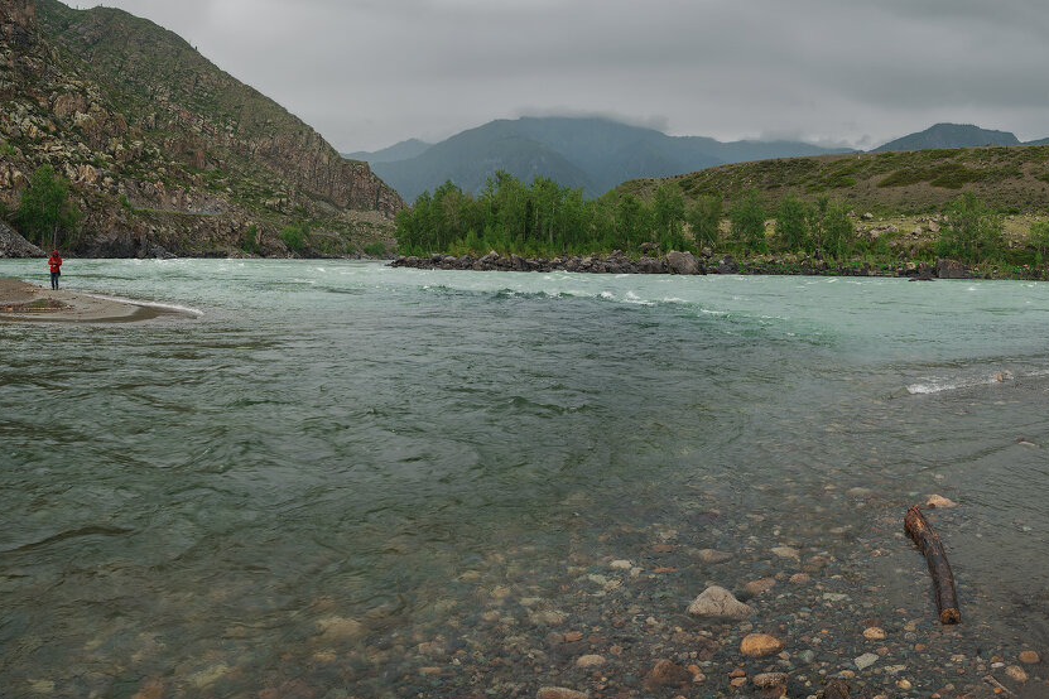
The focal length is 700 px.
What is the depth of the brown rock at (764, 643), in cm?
585.9
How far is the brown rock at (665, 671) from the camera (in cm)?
548.0
